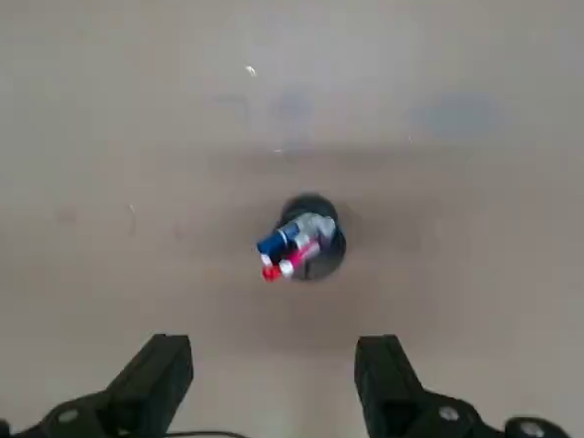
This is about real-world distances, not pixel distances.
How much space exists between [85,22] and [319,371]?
0.594 m

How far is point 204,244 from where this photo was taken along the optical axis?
0.563 m

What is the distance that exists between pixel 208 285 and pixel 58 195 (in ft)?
0.822

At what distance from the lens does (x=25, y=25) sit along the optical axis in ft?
1.627

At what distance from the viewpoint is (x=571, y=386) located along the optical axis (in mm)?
593

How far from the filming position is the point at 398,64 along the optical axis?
477 millimetres

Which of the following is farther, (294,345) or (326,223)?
(294,345)

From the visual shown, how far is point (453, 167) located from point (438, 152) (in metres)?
0.030

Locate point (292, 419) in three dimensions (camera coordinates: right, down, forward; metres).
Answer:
(0.002, 0.342, 0.645)

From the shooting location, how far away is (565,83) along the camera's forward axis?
46.9 cm

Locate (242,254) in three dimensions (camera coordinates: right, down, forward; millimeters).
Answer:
(-72, 52, 563)

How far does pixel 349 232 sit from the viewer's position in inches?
21.39

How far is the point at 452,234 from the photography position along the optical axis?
0.534 m

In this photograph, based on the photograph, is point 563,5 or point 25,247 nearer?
point 563,5

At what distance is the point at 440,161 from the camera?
50.6 centimetres

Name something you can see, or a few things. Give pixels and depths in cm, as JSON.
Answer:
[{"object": "brown table", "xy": [477, 130], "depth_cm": 49.2}, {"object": "pen holder", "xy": [316, 240], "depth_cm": 48.0}, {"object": "red pen", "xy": [283, 266], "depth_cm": 41.7}, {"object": "purple marker", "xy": [282, 242], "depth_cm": 43.1}]

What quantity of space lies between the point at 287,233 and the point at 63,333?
440mm

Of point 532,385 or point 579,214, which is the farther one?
point 532,385
